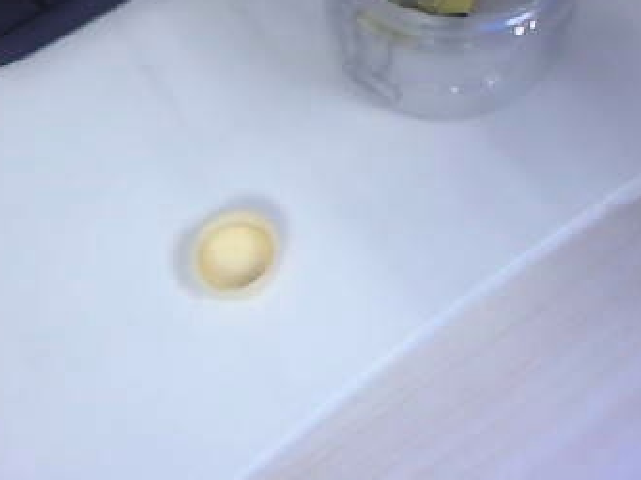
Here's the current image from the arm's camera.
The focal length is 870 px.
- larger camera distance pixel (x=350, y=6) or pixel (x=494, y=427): pixel (x=494, y=427)
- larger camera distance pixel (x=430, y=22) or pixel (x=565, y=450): pixel (x=565, y=450)
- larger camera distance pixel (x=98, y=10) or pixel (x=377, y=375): pixel (x=98, y=10)
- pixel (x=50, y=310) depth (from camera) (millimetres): 333
